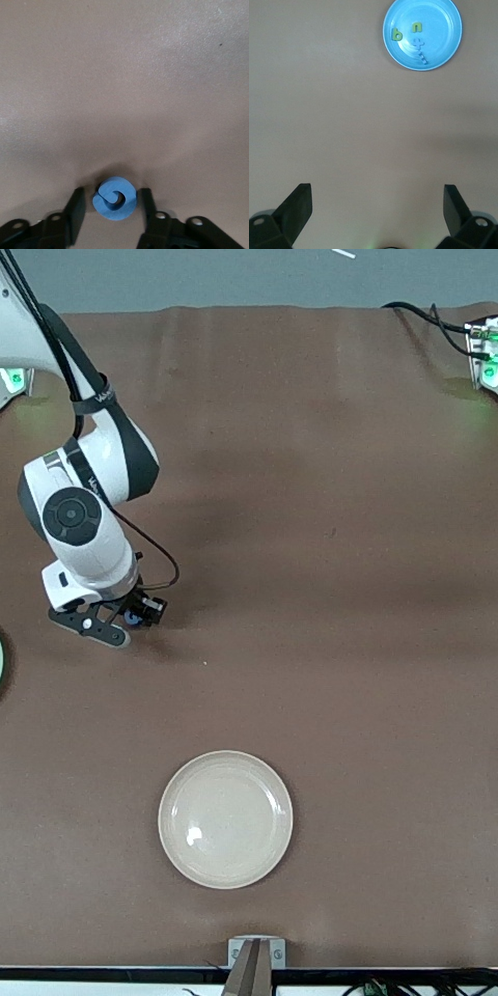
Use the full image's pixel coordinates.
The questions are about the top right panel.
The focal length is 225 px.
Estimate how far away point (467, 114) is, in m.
0.618
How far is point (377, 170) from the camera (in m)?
0.667
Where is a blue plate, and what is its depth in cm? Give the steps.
Location: (442, 12)
Opposite edges: (383, 30), (462, 30)
Apparent size = 462 - 383 = 79 px
Actual size ≈ 20.1 cm
Distance from the camera = focal length · actual size / apparent size = 225 · 20.1 / 79 = 57.2 cm
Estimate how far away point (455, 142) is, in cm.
63.4
